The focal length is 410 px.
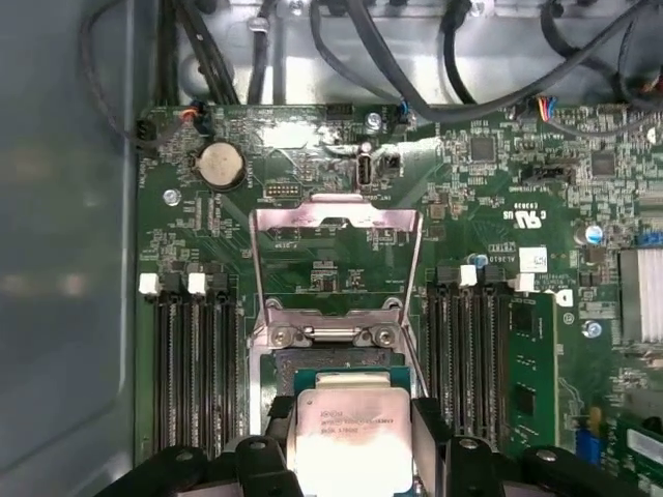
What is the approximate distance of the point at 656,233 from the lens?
188mm

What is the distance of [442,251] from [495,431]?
0.276 feet

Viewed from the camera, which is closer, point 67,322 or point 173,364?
point 67,322

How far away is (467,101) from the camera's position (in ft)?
0.661

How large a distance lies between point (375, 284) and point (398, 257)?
1.6 cm

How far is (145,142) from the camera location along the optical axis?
176mm

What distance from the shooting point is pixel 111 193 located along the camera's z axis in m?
0.173

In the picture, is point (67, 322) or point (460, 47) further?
point (460, 47)

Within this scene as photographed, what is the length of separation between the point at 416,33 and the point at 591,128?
0.098m

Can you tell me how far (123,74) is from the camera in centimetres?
18.2

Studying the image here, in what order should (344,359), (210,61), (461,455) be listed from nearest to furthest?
(461,455)
(344,359)
(210,61)

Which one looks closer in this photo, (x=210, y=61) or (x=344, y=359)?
(x=344, y=359)

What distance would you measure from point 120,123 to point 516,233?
0.186 m

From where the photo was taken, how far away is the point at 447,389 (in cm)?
18.5

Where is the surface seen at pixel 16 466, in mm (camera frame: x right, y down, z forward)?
(-91, 62, 118)

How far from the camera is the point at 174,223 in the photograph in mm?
190

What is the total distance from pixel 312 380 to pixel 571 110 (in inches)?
6.88

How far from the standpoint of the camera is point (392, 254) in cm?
19.1

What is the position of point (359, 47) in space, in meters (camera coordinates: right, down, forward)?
(0.016, -0.106, 0.210)

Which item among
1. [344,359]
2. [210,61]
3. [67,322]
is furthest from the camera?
[210,61]

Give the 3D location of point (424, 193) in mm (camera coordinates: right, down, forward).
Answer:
(45, -28, 193)

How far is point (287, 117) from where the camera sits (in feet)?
0.636

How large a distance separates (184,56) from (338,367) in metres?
0.173
